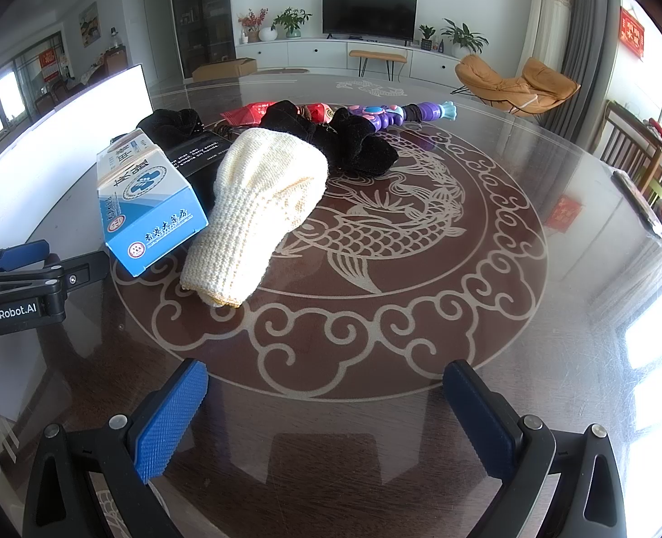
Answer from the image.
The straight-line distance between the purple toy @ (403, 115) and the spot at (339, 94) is 14cm.
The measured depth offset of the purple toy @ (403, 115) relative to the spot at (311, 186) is 11cm.
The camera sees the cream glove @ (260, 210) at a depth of 11cm.
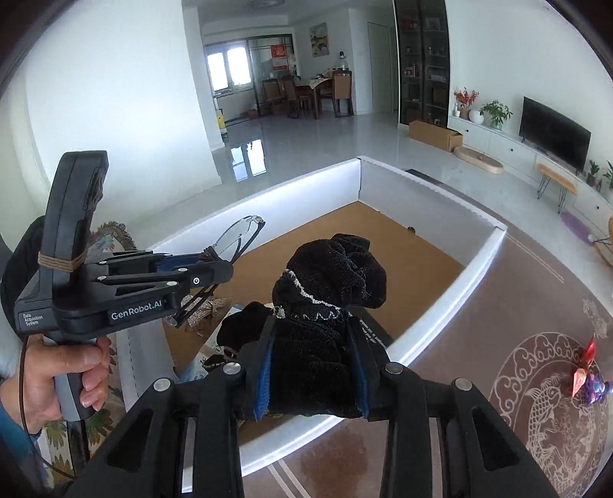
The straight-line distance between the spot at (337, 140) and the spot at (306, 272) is 284cm.
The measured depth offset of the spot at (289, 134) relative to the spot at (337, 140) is 42cm.
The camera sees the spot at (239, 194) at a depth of 176cm.
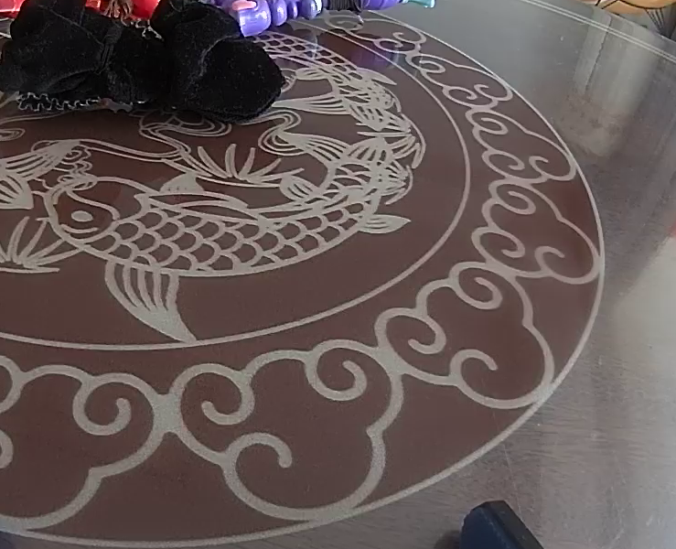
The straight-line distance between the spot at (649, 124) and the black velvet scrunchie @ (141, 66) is 26cm.
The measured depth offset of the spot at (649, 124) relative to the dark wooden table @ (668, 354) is 11cm.
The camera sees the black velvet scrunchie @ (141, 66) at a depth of 17cm.
